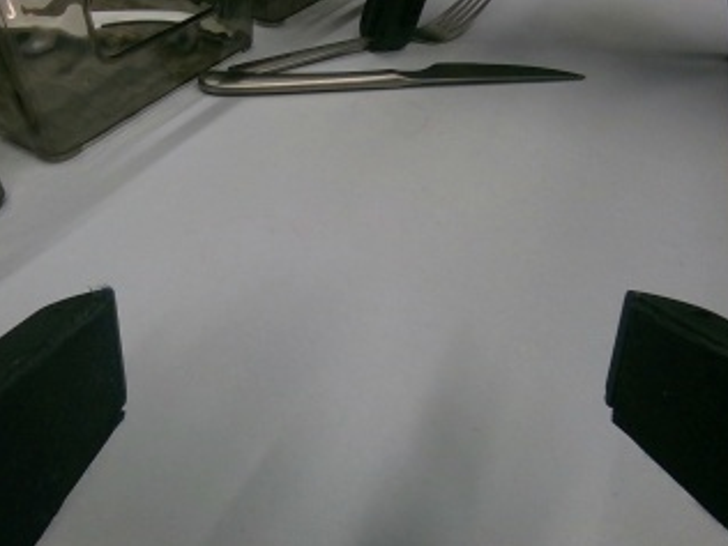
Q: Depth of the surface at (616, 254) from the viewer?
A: Looks like 215mm.
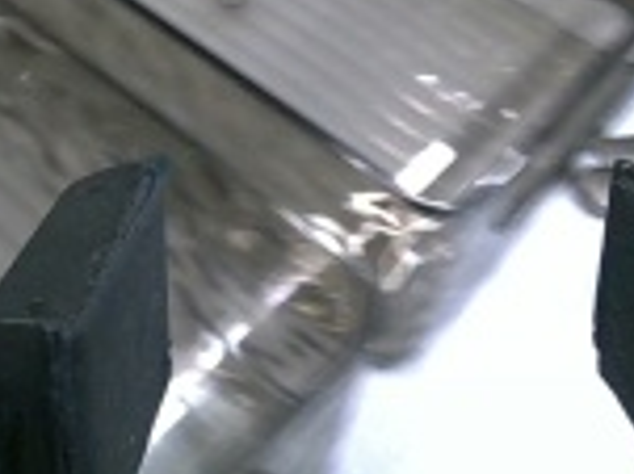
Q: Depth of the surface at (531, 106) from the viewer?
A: Looks like 301mm.
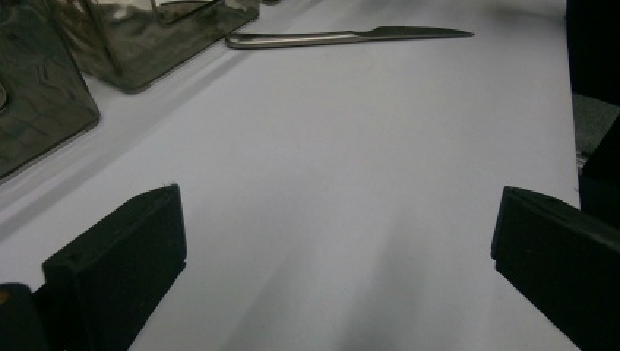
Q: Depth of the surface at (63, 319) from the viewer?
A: Looks like 55mm.
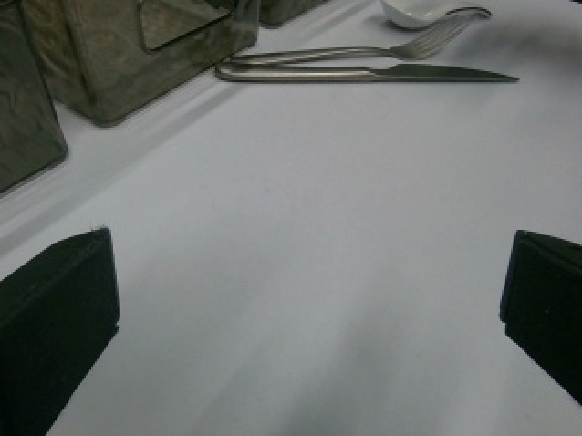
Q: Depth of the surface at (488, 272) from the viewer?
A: Looks like 186mm.
